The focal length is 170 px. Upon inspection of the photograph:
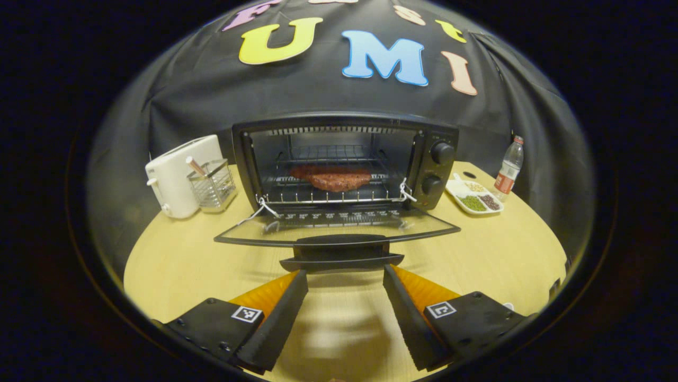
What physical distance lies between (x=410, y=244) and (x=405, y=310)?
0.196 m

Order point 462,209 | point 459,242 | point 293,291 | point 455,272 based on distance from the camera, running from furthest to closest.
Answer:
point 462,209
point 459,242
point 455,272
point 293,291

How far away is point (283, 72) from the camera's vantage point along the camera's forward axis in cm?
44.3

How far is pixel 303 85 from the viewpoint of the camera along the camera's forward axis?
490 mm

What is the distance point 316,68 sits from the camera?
45.4cm

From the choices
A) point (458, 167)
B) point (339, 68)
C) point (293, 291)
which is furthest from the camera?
point (458, 167)

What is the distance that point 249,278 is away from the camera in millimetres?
192

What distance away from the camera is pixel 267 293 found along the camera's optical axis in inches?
3.67

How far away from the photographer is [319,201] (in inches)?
12.28

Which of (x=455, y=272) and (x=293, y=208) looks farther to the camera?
(x=293, y=208)

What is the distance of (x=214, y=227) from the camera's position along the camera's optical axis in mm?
289

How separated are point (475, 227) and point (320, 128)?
372 mm

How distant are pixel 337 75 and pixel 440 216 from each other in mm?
618

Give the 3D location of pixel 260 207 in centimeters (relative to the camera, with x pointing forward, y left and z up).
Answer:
(29.8, 15.1, -3.0)

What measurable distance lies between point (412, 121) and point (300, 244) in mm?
235

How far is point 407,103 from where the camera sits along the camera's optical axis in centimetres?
55.0

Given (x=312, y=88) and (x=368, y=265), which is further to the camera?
(x=312, y=88)

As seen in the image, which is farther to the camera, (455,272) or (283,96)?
(283,96)

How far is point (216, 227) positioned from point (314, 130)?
304 millimetres

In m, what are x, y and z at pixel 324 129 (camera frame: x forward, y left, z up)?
(0.219, 0.021, 0.100)

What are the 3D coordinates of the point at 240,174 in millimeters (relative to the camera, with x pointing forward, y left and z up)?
(257, 173, 37)

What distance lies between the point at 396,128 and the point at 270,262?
0.967 feet

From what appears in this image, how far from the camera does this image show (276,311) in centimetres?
7.2
